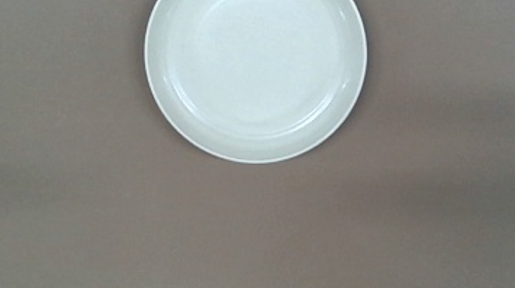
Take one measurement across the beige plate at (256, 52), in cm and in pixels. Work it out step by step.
True size ≈ 20.0 cm
Edge pixels: (144, 52), (367, 52)
Size in the image = 367 - 144 = 223 px
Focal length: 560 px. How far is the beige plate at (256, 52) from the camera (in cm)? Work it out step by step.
Depth = focal length × true size / size in the image = 560 × 20.0 / 223 = 50.2 cm
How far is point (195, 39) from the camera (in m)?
0.515
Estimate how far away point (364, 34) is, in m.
0.496
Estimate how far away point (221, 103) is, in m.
0.532
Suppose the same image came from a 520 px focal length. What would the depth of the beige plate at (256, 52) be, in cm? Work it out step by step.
Depth = focal length × true size / size in the image = 520 × 20.0 / 223 = 46.6 cm
